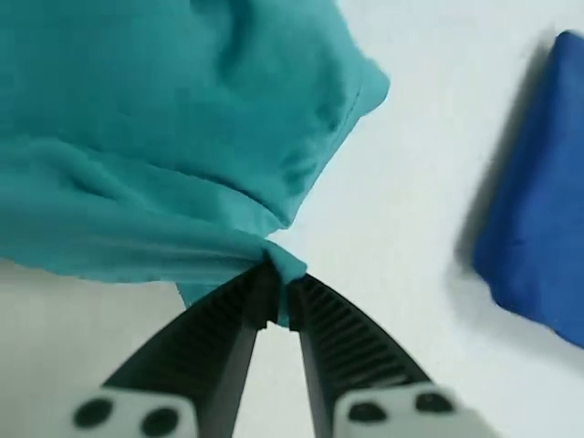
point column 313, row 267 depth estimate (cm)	21
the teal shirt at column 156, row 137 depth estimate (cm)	18
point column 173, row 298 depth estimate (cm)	20
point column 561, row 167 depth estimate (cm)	20
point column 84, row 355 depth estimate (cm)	20
